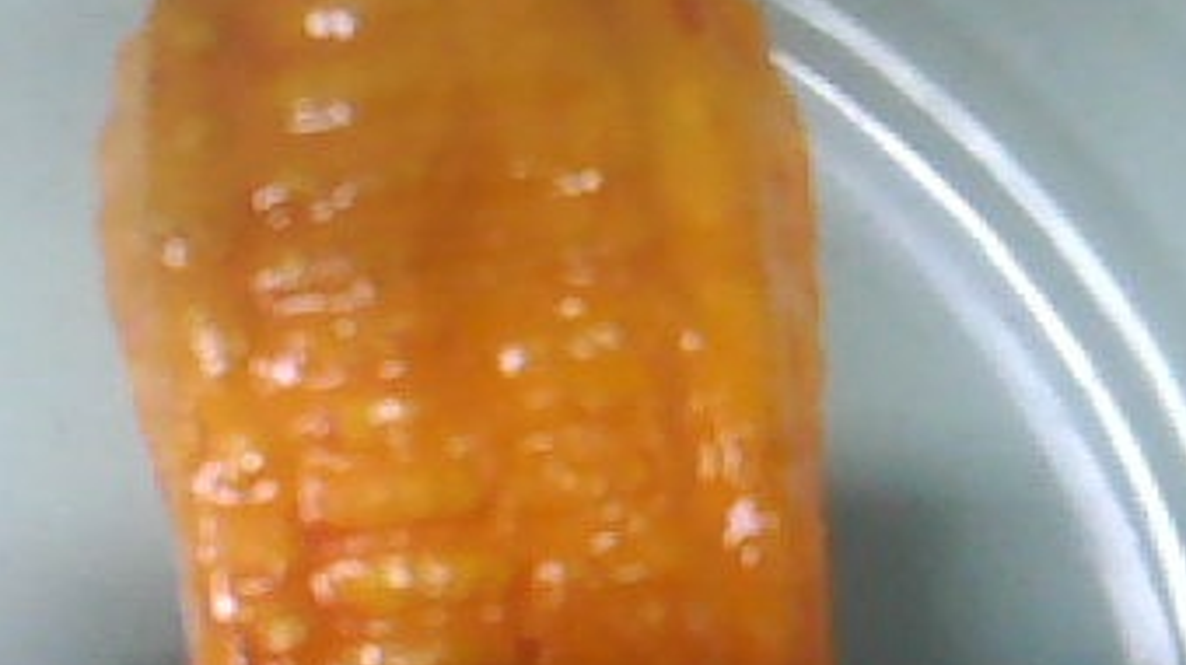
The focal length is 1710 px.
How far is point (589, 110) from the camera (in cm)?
9.1
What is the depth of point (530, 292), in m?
0.09
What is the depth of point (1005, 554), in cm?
13.3
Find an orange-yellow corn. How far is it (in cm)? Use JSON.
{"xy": [456, 222], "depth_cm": 8.9}
